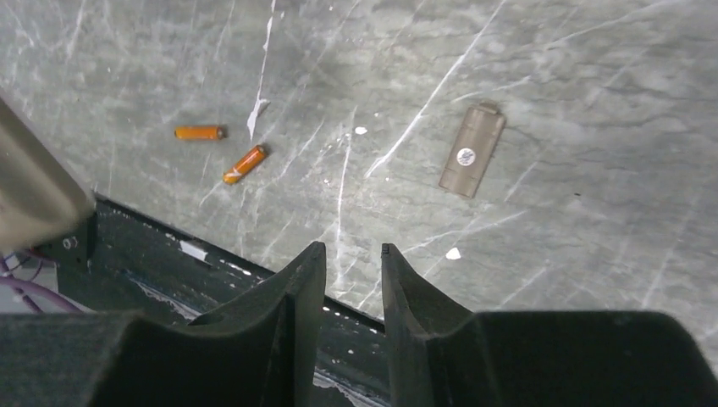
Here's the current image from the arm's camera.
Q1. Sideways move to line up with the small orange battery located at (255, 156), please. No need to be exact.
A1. left 8 centimetres

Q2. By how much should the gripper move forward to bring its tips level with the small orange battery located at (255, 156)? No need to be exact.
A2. 12 centimetres

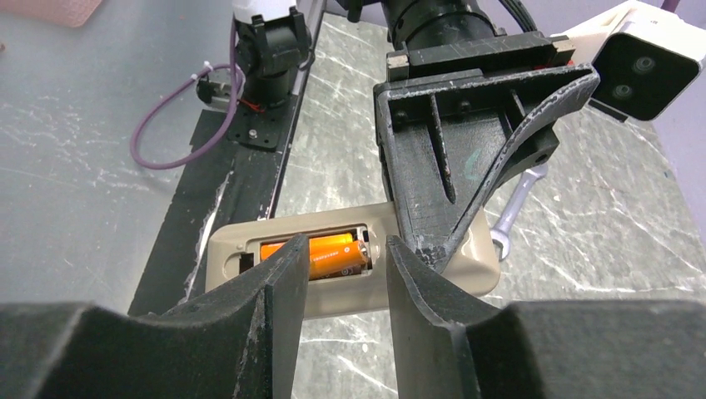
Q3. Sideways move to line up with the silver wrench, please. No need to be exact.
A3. right 21 centimetres

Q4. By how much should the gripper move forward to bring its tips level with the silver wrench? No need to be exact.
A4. 22 centimetres

